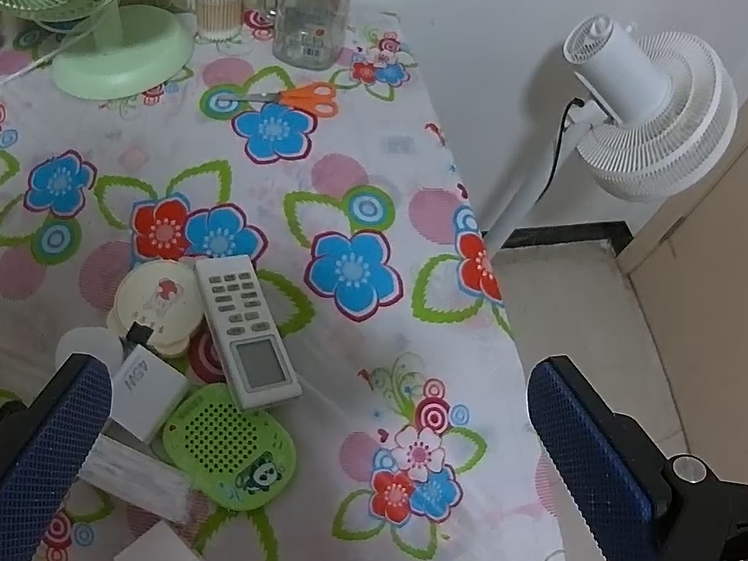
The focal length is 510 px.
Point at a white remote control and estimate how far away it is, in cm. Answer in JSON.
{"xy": [260, 374], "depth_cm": 33.5}
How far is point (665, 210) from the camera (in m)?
1.131
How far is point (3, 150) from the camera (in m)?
0.460
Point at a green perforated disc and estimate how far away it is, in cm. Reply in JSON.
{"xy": [237, 456], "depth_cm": 31.5}
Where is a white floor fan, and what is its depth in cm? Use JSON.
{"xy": [656, 126], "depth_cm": 59.1}
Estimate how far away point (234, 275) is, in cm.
38.0
